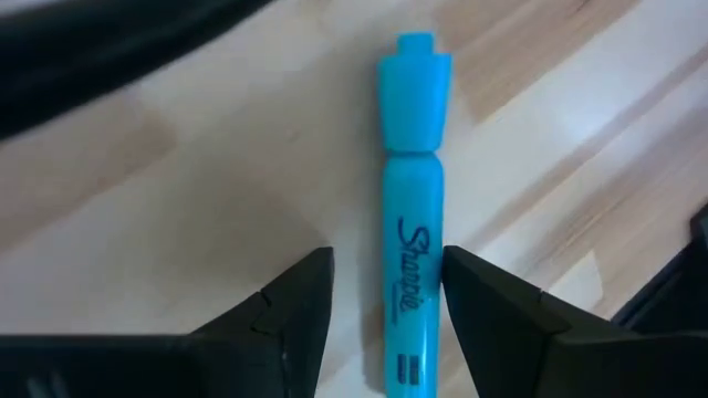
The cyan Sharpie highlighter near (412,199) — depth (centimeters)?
The camera is 9.2 centimeters from the cyan Sharpie highlighter near (412,199).
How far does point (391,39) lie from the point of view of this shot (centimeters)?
Somewhere near 9.6 centimeters.
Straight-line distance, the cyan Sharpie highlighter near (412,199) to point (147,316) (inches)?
Somewhere around 3.1 inches.
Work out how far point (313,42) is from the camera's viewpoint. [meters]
Roughly 0.089 meters.
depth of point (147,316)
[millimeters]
Its depth is about 96 millimeters.
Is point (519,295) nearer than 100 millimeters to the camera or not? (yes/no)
Yes
